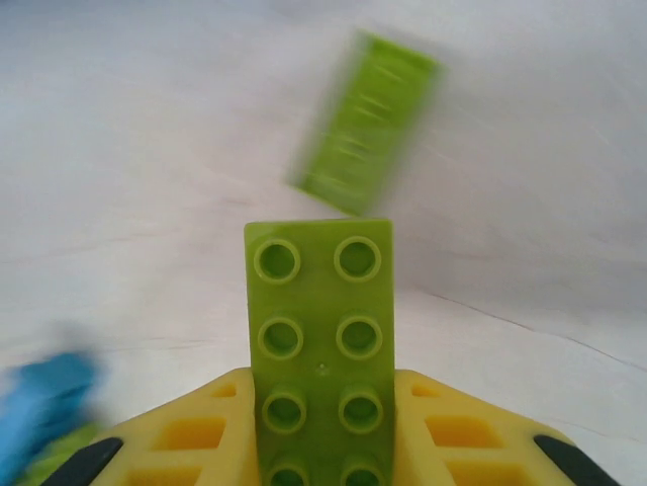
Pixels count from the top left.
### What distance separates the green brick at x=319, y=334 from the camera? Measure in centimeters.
about 8.2 cm

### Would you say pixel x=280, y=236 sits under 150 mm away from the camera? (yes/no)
yes

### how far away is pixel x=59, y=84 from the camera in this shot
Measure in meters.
about 0.194 m

